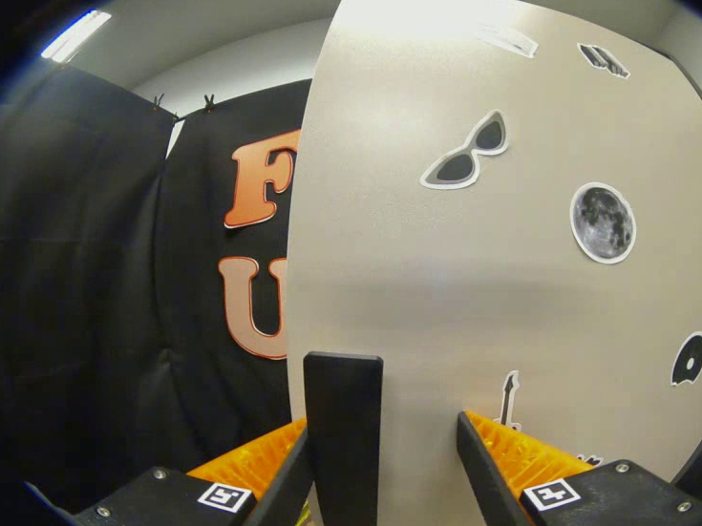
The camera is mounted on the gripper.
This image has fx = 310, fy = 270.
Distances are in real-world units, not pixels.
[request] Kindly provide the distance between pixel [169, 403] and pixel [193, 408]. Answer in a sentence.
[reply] The direct distance between pixel [169, 403] and pixel [193, 408] works out to 86 mm.
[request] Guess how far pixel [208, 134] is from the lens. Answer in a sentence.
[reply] The z-distance from the camera to pixel [208, 134] is 966 mm.
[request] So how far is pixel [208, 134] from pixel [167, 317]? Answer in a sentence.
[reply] A straight line from pixel [208, 134] to pixel [167, 317] would be 732 mm long.
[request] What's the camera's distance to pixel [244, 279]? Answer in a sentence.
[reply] The photo places pixel [244, 279] at a depth of 848 mm.
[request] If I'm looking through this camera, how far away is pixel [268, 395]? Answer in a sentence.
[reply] Pixel [268, 395] lies at roughly 811 mm from the camera.
